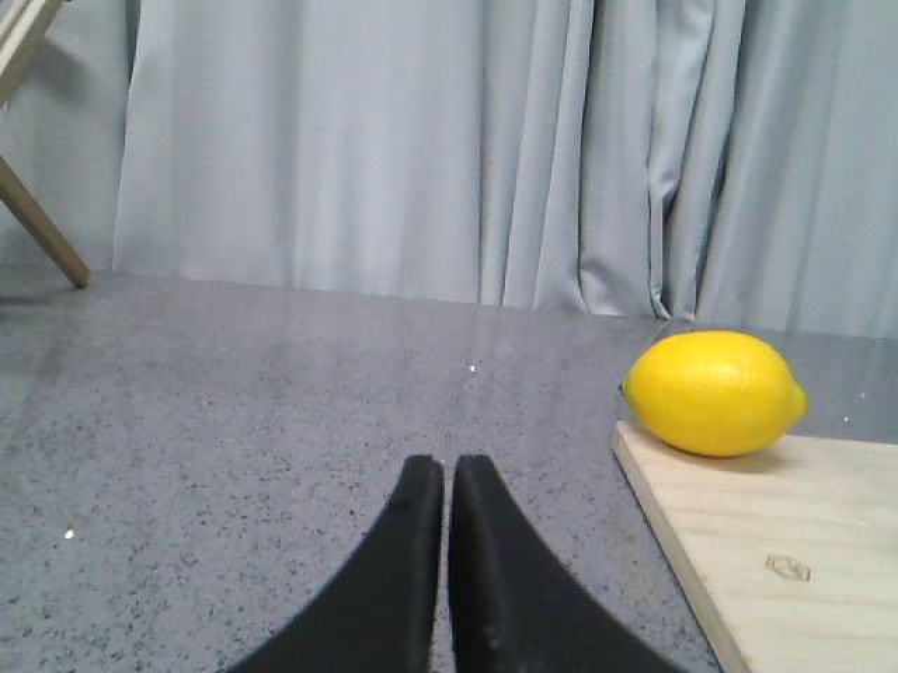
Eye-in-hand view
Prompt: how far is the lemon in front of gripper along the direction its pointing
Response: 209 millimeters

Prompt: In image terms, is the lemon left of the end effector?
Response: No

